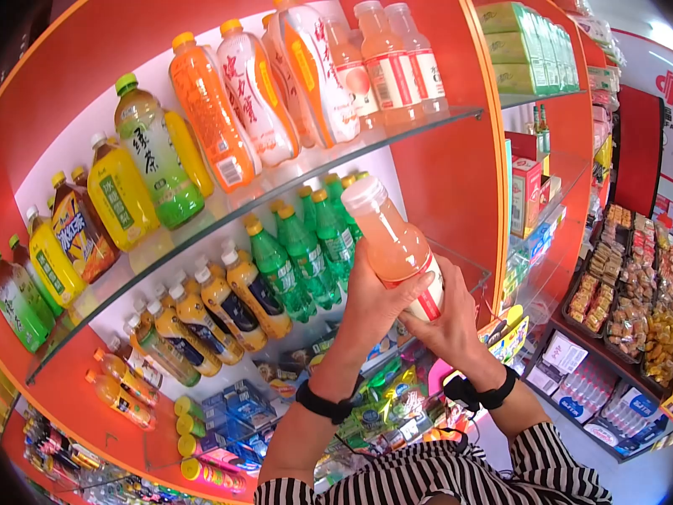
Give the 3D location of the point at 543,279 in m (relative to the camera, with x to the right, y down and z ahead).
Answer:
(1.135, 0.139, 1.078)

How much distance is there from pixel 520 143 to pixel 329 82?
1.688 ft

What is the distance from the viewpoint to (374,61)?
0.277m

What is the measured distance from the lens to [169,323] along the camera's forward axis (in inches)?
16.47

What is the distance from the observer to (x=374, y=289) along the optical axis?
25.3 centimetres

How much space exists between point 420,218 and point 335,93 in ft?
1.661

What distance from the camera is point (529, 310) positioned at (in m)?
1.227

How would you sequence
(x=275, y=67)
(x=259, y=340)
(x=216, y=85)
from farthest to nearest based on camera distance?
(x=259, y=340), (x=275, y=67), (x=216, y=85)

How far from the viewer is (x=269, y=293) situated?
19.75 inches

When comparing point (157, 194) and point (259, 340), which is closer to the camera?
point (157, 194)

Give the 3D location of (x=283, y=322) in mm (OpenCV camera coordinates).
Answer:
(-110, 144, 513)

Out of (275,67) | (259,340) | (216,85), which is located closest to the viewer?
(216,85)

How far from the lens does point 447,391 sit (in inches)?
12.15

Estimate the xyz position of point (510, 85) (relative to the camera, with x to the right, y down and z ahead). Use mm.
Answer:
(390, -386, 395)

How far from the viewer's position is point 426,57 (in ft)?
0.952

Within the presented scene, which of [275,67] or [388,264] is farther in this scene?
[275,67]

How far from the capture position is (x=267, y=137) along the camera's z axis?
0.294 meters

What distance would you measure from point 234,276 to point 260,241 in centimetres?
8.0

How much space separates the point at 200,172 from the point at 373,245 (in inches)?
10.37

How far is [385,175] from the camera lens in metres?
0.601

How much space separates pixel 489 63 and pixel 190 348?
0.741 m

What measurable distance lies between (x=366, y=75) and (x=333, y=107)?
0.108 m

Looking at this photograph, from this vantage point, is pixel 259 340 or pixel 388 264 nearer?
pixel 388 264
